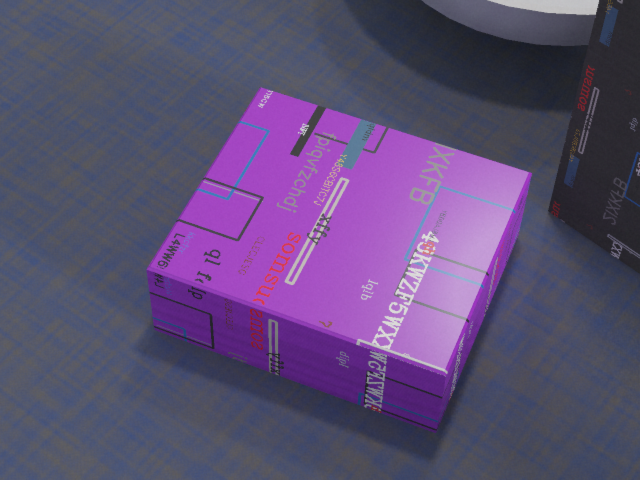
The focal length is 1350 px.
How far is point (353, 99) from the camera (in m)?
0.440
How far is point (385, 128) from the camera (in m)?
0.392
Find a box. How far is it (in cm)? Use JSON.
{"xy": [340, 256], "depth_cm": 36.2}
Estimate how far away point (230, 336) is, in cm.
36.8
